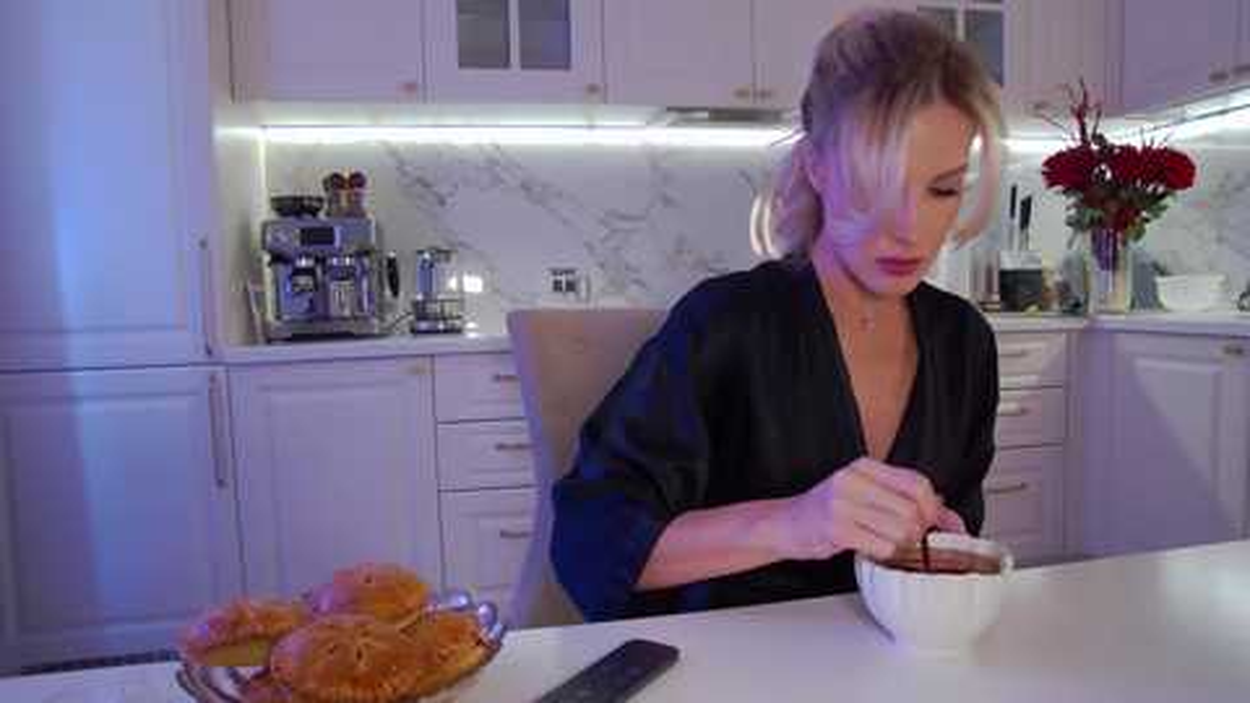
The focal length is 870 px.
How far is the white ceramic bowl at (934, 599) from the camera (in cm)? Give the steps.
Edges: (854, 571), (1011, 571)
Physical size ≈ 10.4 cm
Size in the image = 1011 - 854 = 157 px
Distance from the camera = focal length · physical size / size in the image = 870 · 10.4 / 157 = 57.6 cm
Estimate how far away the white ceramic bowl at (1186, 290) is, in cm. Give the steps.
Edges: (1157, 294), (1225, 291)
Physical size ≈ 21.3 cm
Size in the image = √((1225 - 1157)² + (294 - 291)²) = 68 px
Distance from the camera = focal length · physical size / size in the image = 870 · 21.3 / 68 = 272.5 cm
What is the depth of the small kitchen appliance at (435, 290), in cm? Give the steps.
Edges: (438, 246), (437, 333)
Physical size ≈ 25.2 cm
Size in the image = √((438 - 437)² + (333 - 246)²) = 87 px
Distance from the camera = focal length · physical size / size in the image = 870 · 25.2 / 87 = 252.0 cm
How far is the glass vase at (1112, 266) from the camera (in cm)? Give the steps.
Edges: (1110, 230), (1109, 313)
Physical size ≈ 26.4 cm
Size in the image = √((1110 - 1109)² + (313 - 230)²) = 83 px
Distance from the camera = focal length · physical size / size in the image = 870 · 26.4 / 83 = 276.7 cm
